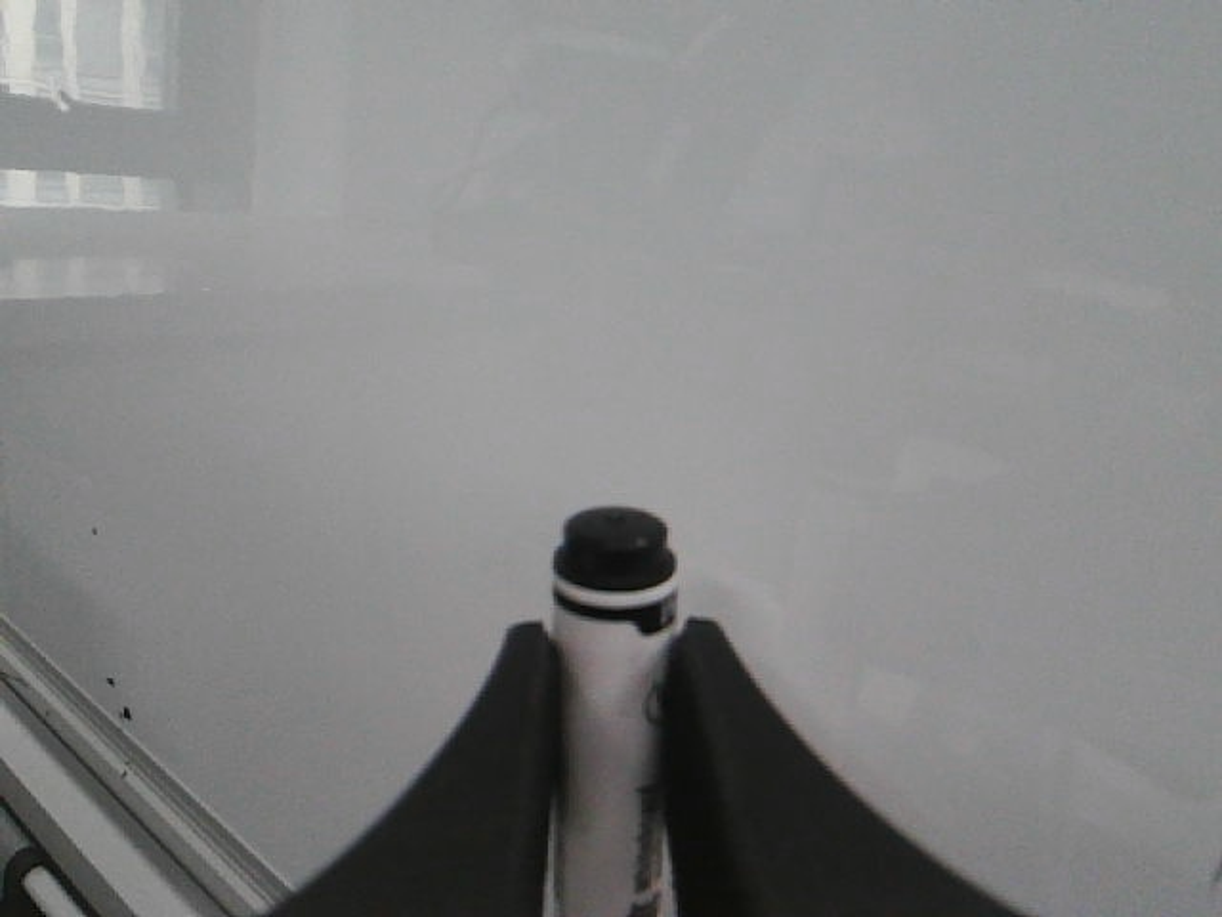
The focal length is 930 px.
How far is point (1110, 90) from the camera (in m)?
0.107
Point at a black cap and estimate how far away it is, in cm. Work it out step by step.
Position in the image: (613, 549)
Opposite edges: (558, 549), (667, 549)
Size in pixels = 667 - 558 = 109 px
True size ≈ 1.3 cm
Distance = focal length * true size / size in pixels = 930 * 1.3 / 109 = 11.1 cm
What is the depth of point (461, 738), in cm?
8.7
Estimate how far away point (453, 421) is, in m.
0.183
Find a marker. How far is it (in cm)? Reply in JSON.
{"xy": [613, 593], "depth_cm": 10.8}
